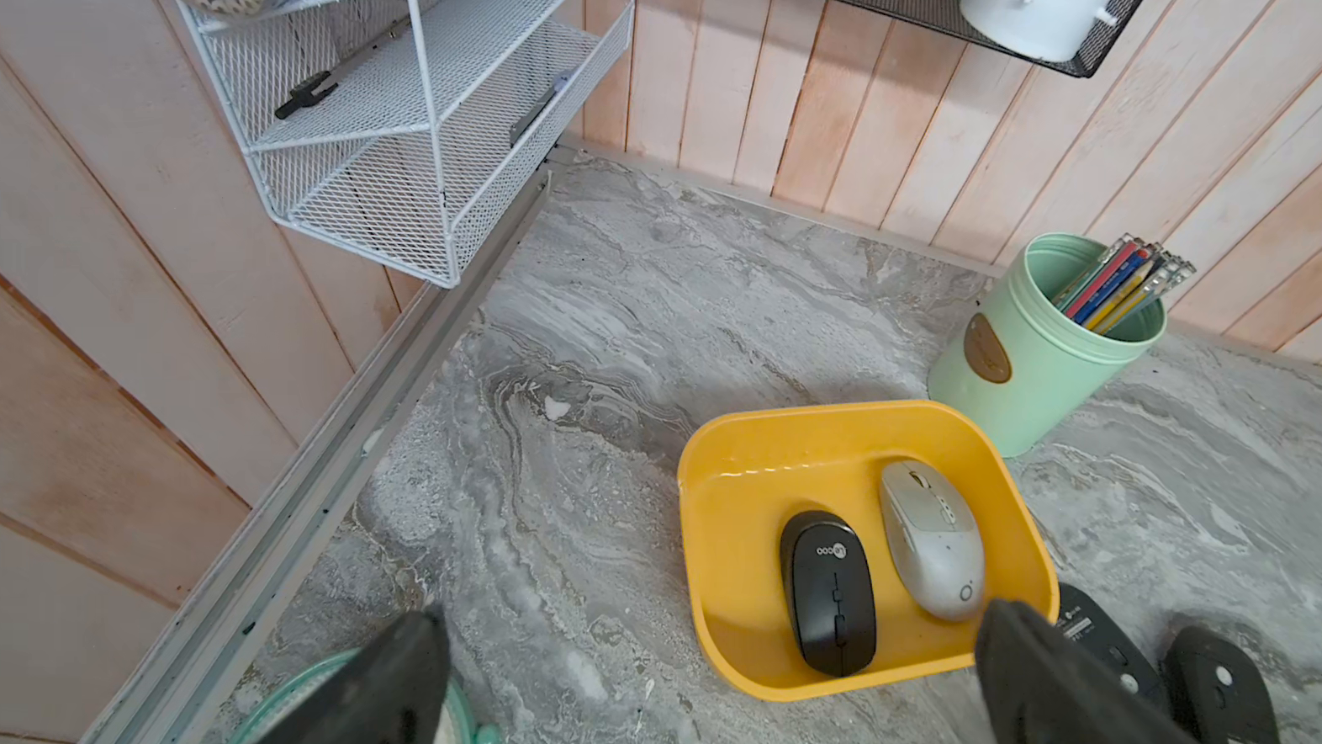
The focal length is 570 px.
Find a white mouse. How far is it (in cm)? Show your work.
Position in the image: (938, 550)
Edges: (891, 551), (977, 528)
Apparent size = √((977 − 891)² + (551 − 528)²) = 89 px
True size ≈ 6.1 cm
Depth = focal length × true size / apparent size = 570 × 6.1 / 89 = 39.1 cm
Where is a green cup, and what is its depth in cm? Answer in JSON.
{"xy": [1027, 364], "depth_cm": 40.9}
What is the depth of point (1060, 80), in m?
0.516
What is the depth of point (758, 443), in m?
0.420
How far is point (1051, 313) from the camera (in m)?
0.379
